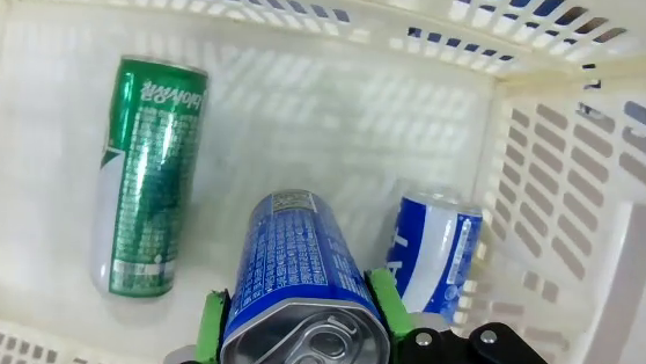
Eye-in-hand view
For the green can at (x=148, y=161), the width is 2.0 inches.
Measured from the camera, the farther of the green can at (x=148, y=161) and the blue drink can at (x=305, y=344) is the green can.
The depth of the basket is 7.9 inches.
